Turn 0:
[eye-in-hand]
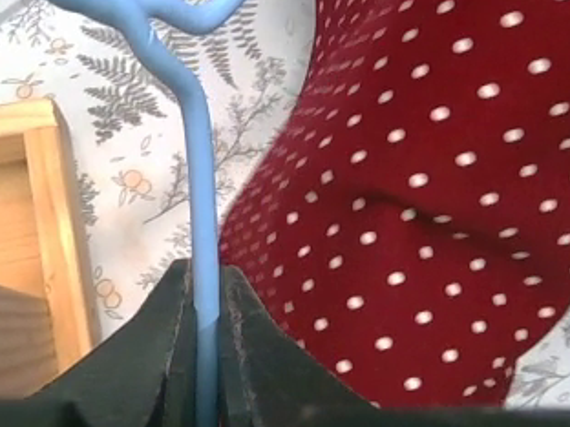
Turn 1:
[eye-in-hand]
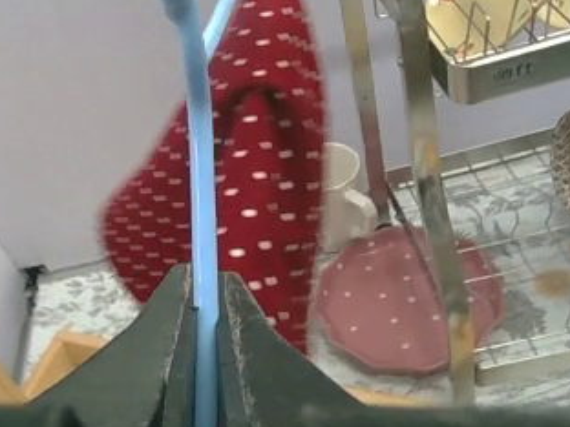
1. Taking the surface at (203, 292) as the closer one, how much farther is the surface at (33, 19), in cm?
About 61.5 centimetres.
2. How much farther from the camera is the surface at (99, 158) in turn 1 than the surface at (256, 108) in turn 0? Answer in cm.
46.0 centimetres.
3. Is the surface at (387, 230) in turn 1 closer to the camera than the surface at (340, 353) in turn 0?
No.
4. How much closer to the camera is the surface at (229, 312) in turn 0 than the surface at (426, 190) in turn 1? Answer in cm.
44.6 centimetres.
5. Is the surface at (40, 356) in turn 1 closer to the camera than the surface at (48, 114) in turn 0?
No.
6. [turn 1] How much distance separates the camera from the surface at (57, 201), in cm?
About 89.6 centimetres.
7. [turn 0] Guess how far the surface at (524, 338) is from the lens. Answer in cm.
About 19.8 centimetres.
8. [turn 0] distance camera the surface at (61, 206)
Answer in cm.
About 32.5 centimetres.
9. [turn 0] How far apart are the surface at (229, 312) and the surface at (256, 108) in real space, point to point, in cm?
About 29.9 centimetres.
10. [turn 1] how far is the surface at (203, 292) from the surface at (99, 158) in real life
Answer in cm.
About 77.7 centimetres.
